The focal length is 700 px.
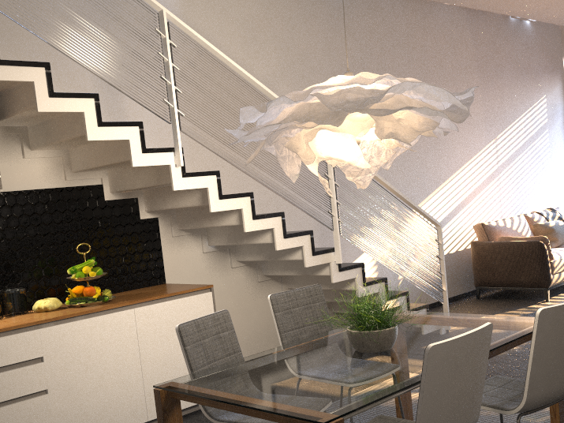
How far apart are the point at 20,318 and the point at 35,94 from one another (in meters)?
1.43

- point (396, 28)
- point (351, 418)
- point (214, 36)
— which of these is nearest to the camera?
point (351, 418)

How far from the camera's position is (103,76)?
419 cm

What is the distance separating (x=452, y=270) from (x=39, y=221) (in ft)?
17.4

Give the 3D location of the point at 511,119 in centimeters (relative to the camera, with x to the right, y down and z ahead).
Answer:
(308, -122, 972)

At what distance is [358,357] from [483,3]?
6348 millimetres

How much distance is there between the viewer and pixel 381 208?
19.8 feet

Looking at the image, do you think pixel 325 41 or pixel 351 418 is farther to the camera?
pixel 325 41

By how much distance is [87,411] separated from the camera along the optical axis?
432 cm

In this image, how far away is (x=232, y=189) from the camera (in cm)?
611

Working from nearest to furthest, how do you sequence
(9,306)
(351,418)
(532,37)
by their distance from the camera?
1. (351,418)
2. (9,306)
3. (532,37)

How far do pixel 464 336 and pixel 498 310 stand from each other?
546cm

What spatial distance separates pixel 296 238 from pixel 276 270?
865mm

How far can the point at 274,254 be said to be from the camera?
5719mm

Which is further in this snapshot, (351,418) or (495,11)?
(495,11)

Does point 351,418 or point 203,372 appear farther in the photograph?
point 351,418

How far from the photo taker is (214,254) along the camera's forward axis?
5930mm

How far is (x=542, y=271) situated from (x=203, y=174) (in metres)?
4.71

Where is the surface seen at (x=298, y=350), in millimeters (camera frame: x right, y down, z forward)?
(82, 683, 3398)

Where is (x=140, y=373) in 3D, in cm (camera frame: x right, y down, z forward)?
(-95, 109, 462)

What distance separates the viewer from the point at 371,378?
9.09 feet

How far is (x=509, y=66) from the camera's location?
32.0 ft

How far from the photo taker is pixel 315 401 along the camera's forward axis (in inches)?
99.6
